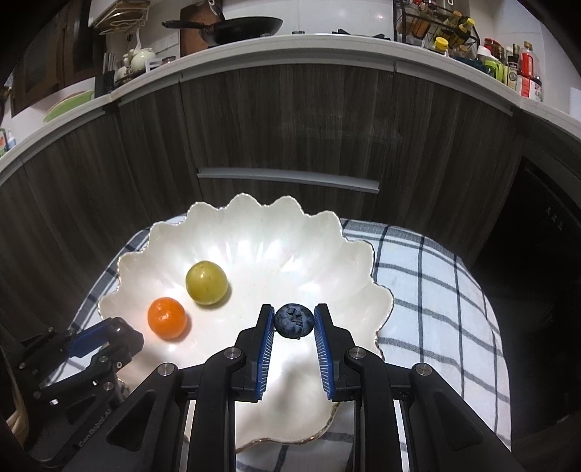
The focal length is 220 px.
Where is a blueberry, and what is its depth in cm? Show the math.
Location: (293, 318)
Opposite edges: (292, 338), (295, 303)
Size in pixels = sqrt((295 - 292)**2 + (338 - 303)**2) = 35 px
Real size ~ 1.8 cm
Distance from the camera = focal length * real size / size in pixels = 220 * 1.8 / 35 = 11.3 cm
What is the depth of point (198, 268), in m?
0.219
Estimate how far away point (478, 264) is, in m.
0.554
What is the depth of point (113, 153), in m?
0.616
